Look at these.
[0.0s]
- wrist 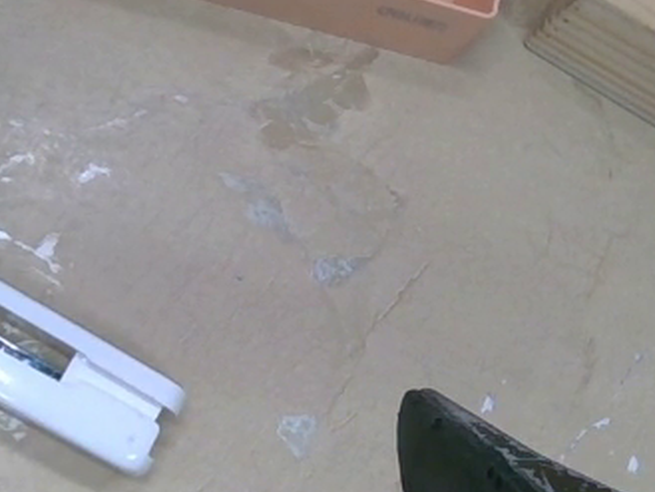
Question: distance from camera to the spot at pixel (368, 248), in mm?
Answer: 375 millimeters

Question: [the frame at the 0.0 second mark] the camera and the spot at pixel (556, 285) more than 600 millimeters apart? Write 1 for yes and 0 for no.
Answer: 0

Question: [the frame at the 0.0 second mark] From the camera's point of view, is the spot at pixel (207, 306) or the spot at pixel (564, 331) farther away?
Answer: the spot at pixel (564, 331)

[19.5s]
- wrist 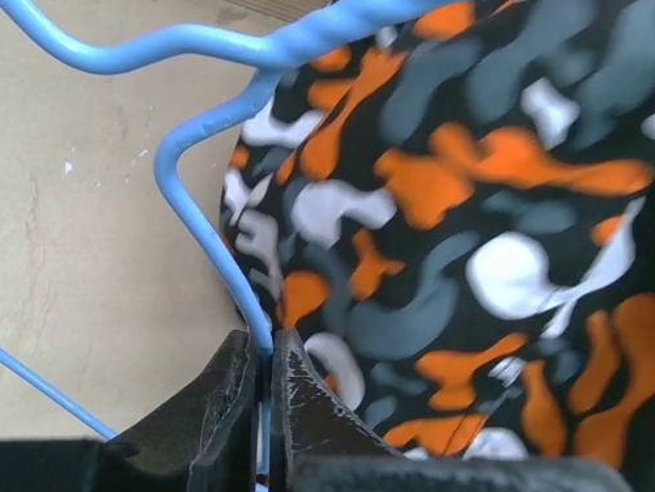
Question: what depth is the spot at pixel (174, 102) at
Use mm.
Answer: 421 millimeters

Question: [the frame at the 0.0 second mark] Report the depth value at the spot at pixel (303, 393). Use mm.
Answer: 348 millimeters

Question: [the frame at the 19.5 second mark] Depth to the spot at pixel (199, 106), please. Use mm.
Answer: 433 millimeters

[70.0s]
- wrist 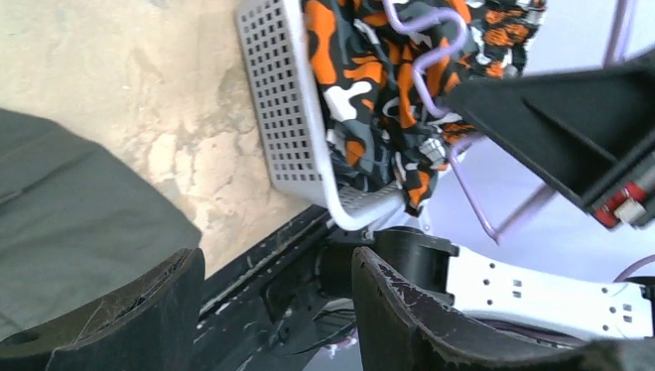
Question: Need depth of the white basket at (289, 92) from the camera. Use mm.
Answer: 371 millimeters

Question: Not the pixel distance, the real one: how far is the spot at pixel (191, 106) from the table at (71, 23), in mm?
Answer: 111 millimeters

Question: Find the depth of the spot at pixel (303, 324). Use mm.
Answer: 465 millimeters

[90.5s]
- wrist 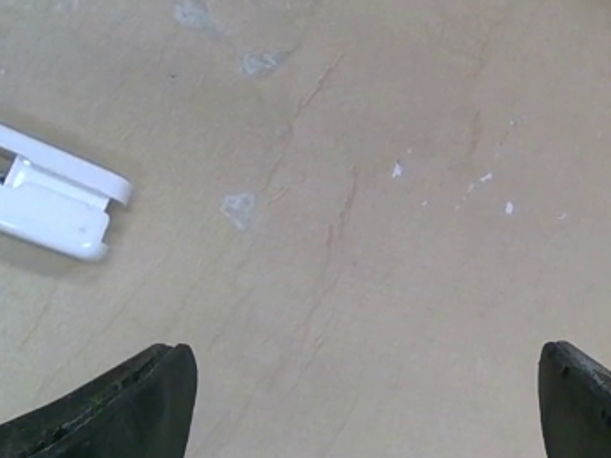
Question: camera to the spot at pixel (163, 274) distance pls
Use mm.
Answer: 335 millimeters

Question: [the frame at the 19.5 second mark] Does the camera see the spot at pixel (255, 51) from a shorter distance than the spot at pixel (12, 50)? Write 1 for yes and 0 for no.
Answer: 1

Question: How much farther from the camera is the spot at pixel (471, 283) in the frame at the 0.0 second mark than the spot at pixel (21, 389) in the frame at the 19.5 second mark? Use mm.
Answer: 61 millimeters

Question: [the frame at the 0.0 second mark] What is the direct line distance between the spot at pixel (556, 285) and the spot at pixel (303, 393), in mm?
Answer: 130 millimeters

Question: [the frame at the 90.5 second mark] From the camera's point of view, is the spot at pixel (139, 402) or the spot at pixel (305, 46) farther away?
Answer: the spot at pixel (305, 46)

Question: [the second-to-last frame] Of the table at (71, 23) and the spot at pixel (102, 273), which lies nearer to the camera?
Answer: the spot at pixel (102, 273)

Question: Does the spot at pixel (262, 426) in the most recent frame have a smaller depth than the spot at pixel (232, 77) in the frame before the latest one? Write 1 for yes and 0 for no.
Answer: 1

